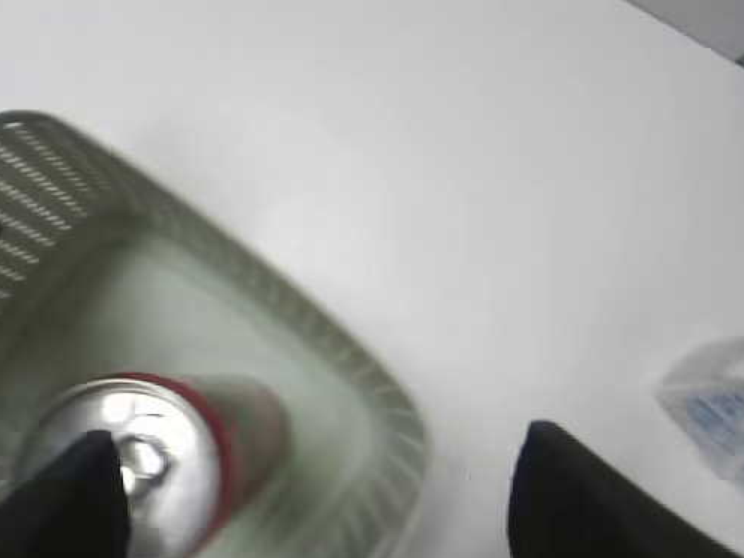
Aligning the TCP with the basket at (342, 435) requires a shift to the right.
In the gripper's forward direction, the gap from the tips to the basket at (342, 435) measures 23 cm.
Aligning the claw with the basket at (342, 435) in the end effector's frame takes 1 cm to the right and 13 cm down.
